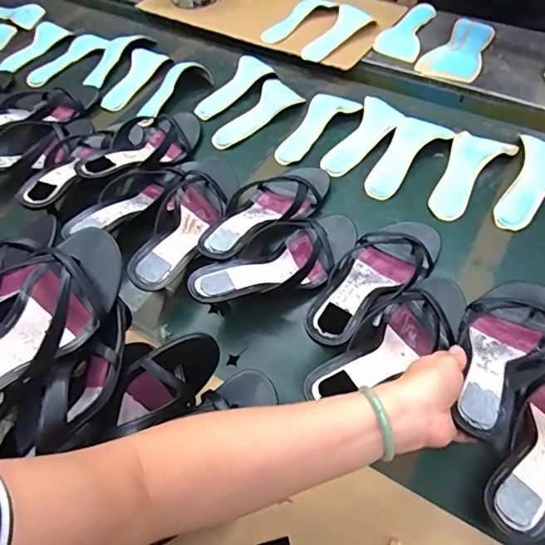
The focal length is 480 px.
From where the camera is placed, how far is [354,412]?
37.4cm

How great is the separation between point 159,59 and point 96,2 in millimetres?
358

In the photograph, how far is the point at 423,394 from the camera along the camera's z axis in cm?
37.8

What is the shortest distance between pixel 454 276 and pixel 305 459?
1.197ft

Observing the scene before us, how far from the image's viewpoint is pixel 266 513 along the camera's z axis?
17.46 inches

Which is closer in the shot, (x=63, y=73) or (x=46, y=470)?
(x=46, y=470)

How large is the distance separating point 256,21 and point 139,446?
995 mm

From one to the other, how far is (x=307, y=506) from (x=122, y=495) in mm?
196

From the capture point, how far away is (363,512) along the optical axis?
1.418 feet

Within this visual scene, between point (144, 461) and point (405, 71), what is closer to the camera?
point (144, 461)

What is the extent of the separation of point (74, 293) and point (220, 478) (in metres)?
0.23

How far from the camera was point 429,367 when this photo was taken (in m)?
0.40

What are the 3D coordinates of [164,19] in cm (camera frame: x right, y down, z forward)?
(-23.8, -55.9, 105.2)

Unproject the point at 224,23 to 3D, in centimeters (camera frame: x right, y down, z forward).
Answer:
(-10.6, -55.2, 105.6)

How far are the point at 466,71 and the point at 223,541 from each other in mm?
809

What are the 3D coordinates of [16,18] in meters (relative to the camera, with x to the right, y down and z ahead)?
(-0.590, -0.584, 1.096)

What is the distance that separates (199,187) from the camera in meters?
0.70

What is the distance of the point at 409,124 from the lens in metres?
0.75

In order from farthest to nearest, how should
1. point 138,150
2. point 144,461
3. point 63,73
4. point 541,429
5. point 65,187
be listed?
point 63,73 > point 138,150 > point 65,187 > point 541,429 > point 144,461

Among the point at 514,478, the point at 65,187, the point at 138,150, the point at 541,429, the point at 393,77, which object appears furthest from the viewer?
the point at 393,77

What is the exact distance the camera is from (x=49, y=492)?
270mm

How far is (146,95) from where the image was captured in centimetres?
88.1

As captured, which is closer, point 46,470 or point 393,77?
point 46,470
